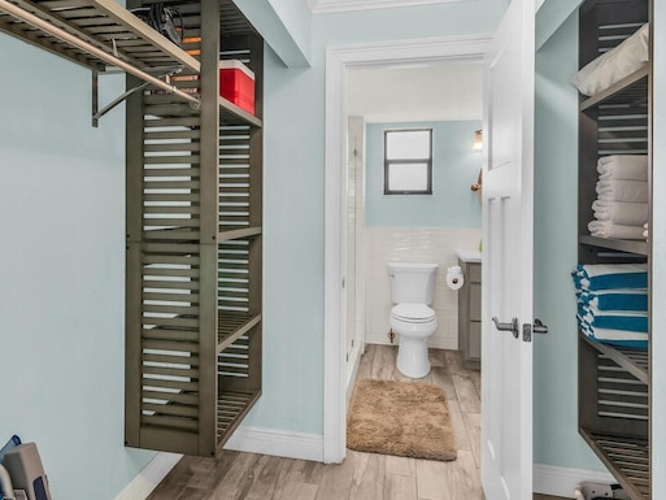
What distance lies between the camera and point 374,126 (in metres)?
4.83

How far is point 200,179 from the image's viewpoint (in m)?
1.72

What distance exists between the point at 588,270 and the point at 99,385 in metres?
1.90

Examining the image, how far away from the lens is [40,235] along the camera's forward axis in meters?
1.39

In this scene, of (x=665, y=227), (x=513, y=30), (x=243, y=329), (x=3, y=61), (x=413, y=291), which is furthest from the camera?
(x=413, y=291)

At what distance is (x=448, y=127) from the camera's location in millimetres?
4640

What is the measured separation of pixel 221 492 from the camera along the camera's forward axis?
213 centimetres

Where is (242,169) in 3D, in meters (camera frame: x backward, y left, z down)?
(-2.42, 0.49, -0.43)

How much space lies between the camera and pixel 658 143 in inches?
39.3

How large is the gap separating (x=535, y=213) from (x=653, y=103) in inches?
47.5

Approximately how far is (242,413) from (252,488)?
0.38 meters

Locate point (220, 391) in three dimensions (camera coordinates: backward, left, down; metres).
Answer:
(-2.42, 0.59, 0.74)

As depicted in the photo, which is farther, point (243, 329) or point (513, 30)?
point (243, 329)

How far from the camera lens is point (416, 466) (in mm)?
2429

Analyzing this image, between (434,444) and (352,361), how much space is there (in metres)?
1.13

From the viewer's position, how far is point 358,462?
2.45 meters

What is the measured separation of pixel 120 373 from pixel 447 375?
9.16ft

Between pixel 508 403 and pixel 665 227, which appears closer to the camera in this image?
pixel 665 227

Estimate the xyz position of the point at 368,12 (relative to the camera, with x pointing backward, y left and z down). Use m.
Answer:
(-2.27, -0.17, -1.20)

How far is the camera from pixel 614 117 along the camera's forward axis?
6.31 feet

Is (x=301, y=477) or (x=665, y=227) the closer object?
(x=665, y=227)

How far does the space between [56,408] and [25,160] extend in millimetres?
805

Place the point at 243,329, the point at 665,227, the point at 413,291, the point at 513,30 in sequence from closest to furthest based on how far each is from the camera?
the point at 665,227, the point at 513,30, the point at 243,329, the point at 413,291
